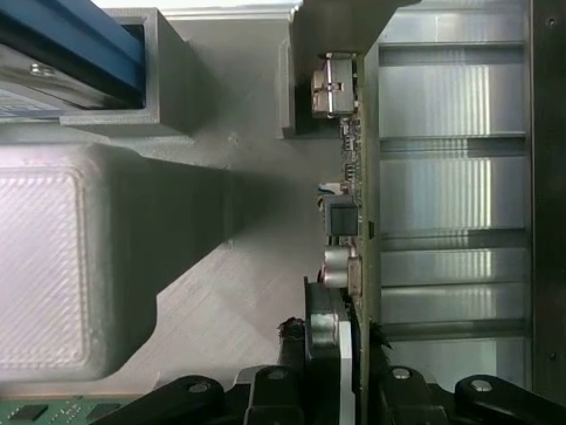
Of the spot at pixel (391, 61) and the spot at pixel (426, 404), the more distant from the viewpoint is the spot at pixel (391, 61).
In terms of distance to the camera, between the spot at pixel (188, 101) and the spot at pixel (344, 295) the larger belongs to the spot at pixel (188, 101).
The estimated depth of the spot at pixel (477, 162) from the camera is 19 cm.
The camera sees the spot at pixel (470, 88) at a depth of 19 cm.
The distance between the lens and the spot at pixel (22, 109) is 15 cm.
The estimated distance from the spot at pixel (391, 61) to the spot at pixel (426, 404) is 15 cm.
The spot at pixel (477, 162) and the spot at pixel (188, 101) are 12 cm apart.
